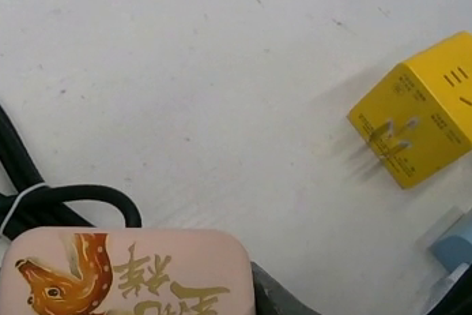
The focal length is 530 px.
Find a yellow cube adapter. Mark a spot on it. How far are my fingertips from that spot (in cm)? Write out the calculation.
Where the fingertips would meet: at (133, 272), depth ≈ 14.8 cm
Yellow cube adapter: at (448, 97), depth ≈ 27.8 cm
Ahead = object depth - fingertip depth = 27.8 - 14.8 = 13.0 cm
Right of the fingertips ≈ 15.9 cm
Down from the fingertips ≈ -7.0 cm
Straight-line distance = sqrt(ahead^2 + right^2 + down^2) = sqrt(13.0^2 + 15.9^2 + (-7.0)^2) = 21.7 cm
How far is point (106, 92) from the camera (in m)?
0.302
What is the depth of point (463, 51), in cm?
29.6
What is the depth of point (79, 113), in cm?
29.2
